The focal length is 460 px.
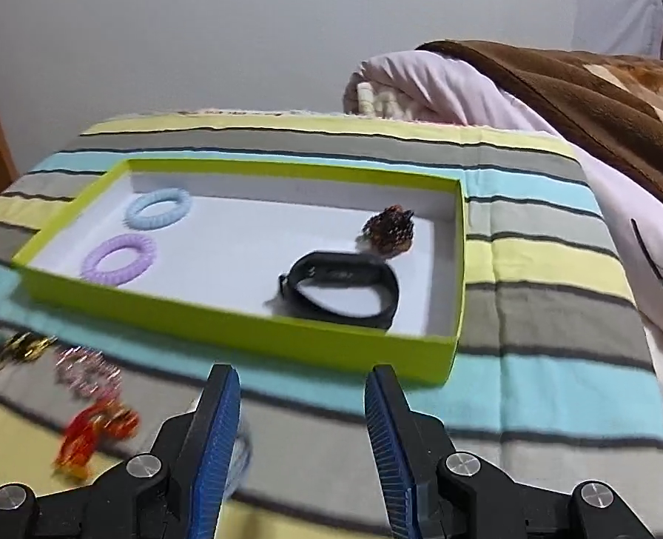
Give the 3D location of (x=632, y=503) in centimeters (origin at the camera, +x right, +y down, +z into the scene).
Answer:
(13.8, 10.5, 15.3)

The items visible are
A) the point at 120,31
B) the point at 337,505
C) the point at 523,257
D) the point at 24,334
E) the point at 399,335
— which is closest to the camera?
the point at 337,505

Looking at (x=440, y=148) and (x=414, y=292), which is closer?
(x=414, y=292)

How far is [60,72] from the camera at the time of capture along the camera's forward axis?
1.102m

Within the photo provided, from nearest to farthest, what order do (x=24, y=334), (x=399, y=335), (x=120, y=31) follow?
(x=399, y=335)
(x=24, y=334)
(x=120, y=31)

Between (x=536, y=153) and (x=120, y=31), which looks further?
(x=120, y=31)

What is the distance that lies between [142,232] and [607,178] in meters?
0.481

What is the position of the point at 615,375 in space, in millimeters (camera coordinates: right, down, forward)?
(155, 57, 208)

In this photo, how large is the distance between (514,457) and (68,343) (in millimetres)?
252

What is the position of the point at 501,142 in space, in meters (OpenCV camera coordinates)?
(0.172, -0.126, 0.423)

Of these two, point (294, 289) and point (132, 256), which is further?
point (132, 256)

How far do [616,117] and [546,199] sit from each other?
0.346 meters

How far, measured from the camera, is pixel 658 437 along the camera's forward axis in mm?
176

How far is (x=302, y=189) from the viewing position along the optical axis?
340 millimetres

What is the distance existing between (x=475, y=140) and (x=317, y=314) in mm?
290

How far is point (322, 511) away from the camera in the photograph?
0.558 feet

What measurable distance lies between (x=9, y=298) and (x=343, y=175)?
264mm

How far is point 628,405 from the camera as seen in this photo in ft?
0.634

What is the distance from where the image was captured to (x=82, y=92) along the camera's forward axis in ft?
3.826

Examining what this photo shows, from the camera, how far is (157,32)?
1131 millimetres

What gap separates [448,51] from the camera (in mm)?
689

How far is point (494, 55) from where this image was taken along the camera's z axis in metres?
0.654

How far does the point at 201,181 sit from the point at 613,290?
0.318 m
